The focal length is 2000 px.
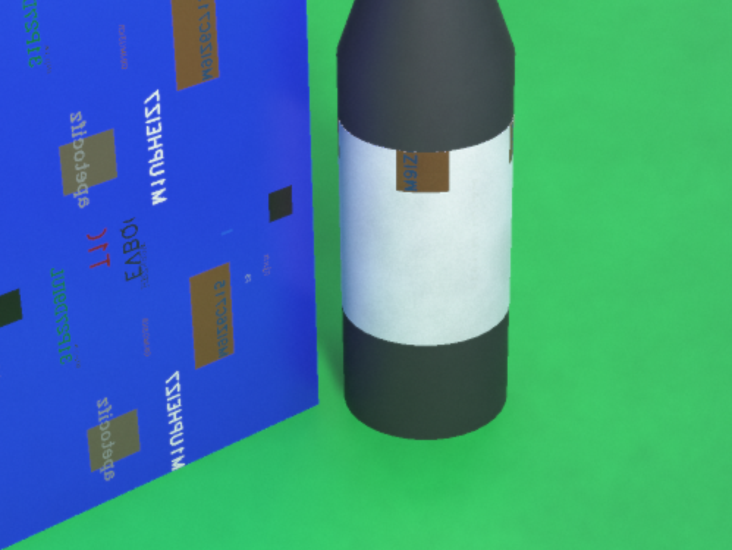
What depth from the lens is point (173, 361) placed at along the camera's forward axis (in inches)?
26.71

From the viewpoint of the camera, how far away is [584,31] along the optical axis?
3.340ft

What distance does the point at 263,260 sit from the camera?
2.250 ft

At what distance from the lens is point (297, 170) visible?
679mm

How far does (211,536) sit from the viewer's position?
0.67 meters

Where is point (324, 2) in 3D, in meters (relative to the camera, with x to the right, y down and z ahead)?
(-0.022, -0.144, 1.055)

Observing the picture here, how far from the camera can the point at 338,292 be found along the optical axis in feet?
2.63

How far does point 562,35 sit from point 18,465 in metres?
0.46

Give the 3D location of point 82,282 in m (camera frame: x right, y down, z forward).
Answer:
(-0.090, 0.002, 0.640)

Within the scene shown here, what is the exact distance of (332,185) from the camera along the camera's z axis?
34.61 inches

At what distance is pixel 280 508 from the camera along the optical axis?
681 mm

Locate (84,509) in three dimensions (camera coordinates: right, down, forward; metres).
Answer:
(-0.095, 0.079, 0.680)

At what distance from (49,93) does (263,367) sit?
5.85 inches

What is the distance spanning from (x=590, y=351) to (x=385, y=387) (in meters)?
0.10

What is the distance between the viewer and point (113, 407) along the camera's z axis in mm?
669
